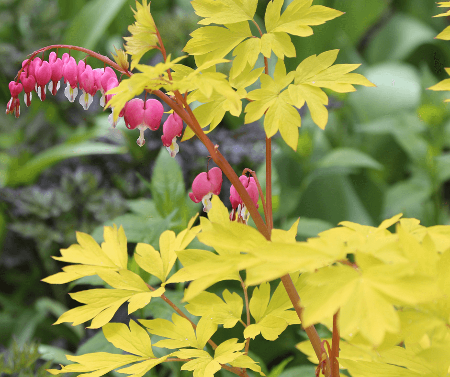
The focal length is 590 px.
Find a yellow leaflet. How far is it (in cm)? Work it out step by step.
Pixel: (364, 297)
Edges: (301, 300), (437, 294)
Size in the image = sqrt((437 - 301)^2 + (300 - 294)^2) = 136 px
Real size: about 6.4 cm
Depth = focal length * real size / size in the image = 590 * 6.4 / 136 = 27.8 cm
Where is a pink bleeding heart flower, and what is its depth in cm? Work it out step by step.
Pixel: (108, 96)
Edges: (111, 77), (115, 127)
Size in the image = sqrt((115 - 111)^2 + (127 - 77)^2) = 50 px
Real size: about 3.1 cm
Depth = focal length * real size / size in the image = 590 * 3.1 / 50 = 36.6 cm
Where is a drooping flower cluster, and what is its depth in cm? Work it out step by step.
Pixel: (89, 89)
Edges: (23, 70), (181, 127)
Size in the image = sqrt((181 - 23)^2 + (127 - 70)^2) = 168 px
Real size: about 10.7 cm
Depth = focal length * real size / size in the image = 590 * 10.7 / 168 = 37.6 cm
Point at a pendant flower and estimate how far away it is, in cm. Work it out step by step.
Pixel: (239, 201)
Edges: (238, 218), (250, 176)
Size in the image = sqrt((250 - 238)^2 + (218 - 176)^2) = 44 px
Real size: about 2.9 cm
Depth = focal length * real size / size in the image = 590 * 2.9 / 44 = 38.9 cm
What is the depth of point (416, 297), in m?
0.270
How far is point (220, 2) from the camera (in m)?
0.344
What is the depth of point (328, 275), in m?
0.282
